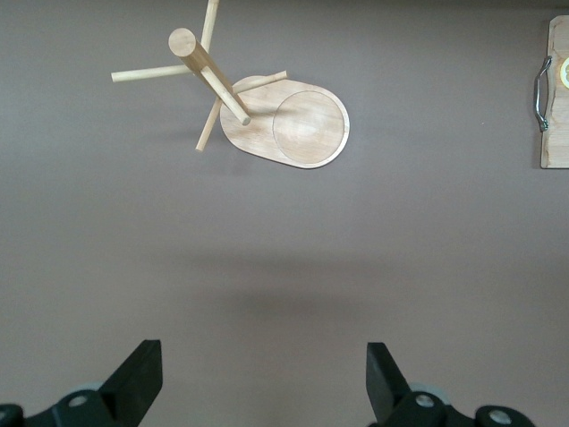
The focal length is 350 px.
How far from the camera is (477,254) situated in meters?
0.589

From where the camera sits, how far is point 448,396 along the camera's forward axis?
0.614 m

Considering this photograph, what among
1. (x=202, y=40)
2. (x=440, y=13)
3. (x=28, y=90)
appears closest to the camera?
(x=202, y=40)

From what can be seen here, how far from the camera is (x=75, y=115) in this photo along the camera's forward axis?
598 mm

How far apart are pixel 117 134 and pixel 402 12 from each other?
1.692ft

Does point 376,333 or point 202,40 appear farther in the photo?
point 376,333

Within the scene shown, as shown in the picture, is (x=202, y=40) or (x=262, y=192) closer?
(x=202, y=40)

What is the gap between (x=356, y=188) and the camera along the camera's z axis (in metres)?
0.588

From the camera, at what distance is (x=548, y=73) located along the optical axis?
54.9 cm

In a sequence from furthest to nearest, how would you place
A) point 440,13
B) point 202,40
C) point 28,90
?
point 28,90, point 440,13, point 202,40

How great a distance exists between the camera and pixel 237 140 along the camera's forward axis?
22.95 inches

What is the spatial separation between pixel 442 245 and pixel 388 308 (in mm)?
143

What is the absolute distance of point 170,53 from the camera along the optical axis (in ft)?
1.906

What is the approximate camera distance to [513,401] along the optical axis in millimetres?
610

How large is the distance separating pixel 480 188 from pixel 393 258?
0.187 m

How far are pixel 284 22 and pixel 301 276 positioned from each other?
42.5 centimetres

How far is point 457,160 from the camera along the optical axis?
0.576 meters

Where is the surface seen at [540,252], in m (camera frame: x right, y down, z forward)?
(0.439, 0.067, 0.584)

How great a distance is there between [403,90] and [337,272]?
324mm

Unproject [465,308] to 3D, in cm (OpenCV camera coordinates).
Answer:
(31.7, 16.6, 59.8)

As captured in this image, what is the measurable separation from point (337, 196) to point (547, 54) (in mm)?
404

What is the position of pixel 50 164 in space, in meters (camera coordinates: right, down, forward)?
(-0.410, -0.086, 0.607)
